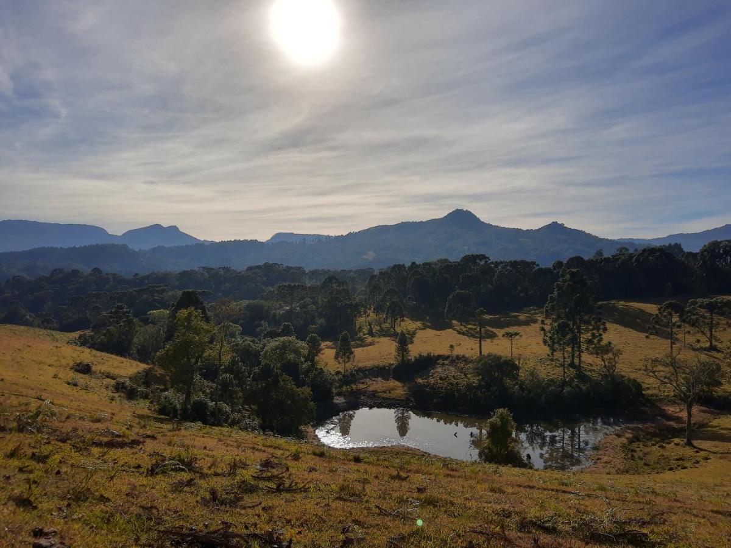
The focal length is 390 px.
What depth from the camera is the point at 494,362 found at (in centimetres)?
6456

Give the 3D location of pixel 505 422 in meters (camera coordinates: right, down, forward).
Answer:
(13.60, 14.43, 37.94)

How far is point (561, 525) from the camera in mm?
15531

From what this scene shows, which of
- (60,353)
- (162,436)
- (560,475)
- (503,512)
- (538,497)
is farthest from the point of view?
(60,353)

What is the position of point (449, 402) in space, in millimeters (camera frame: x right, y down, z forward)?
(14298, 21731, 66375)

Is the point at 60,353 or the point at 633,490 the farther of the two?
the point at 60,353

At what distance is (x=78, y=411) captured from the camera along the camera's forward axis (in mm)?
25109

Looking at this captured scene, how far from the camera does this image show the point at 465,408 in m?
64.9

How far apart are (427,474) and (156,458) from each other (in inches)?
584

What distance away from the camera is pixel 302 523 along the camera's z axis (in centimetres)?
1342

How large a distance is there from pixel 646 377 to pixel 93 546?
77.9m

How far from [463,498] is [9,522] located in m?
16.4

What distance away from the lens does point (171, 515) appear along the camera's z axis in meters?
12.6

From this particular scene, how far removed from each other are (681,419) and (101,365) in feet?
254

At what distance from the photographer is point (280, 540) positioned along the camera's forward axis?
11867 millimetres

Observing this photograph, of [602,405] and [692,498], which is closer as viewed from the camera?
[692,498]

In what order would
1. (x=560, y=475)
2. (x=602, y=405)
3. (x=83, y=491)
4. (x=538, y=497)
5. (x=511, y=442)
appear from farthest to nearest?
(x=602, y=405) → (x=511, y=442) → (x=560, y=475) → (x=538, y=497) → (x=83, y=491)

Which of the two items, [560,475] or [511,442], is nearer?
[560,475]

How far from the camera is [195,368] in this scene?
39.9 meters

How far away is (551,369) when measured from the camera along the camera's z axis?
70.4 m

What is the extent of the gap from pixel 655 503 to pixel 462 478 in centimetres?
980

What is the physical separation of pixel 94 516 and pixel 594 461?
167 feet

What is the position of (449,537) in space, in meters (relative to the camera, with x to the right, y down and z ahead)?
(2.84, 8.90, 13.20)
